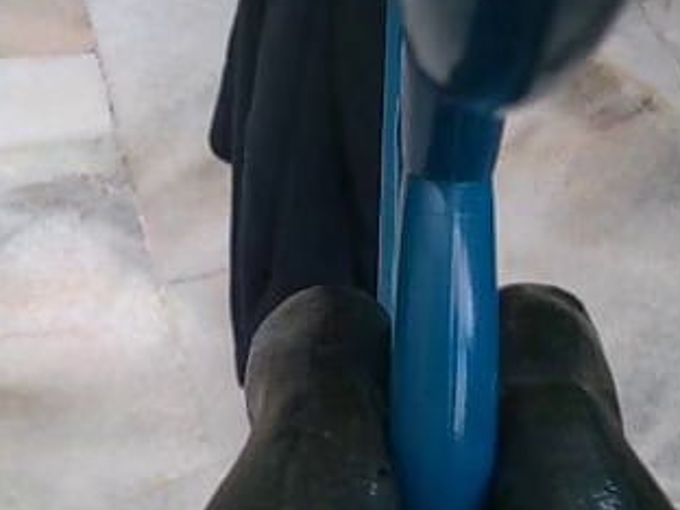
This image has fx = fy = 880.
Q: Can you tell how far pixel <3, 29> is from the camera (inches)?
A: Approximately 38.7 inches.
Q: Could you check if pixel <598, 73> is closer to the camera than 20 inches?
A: No
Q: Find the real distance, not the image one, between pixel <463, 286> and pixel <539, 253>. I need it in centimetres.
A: I get 86.1 centimetres.
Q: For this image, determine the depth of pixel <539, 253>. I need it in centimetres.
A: 91.0 centimetres or so.
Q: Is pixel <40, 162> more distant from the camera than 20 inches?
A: Yes
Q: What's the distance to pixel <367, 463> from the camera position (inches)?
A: Close to 2.6 inches.
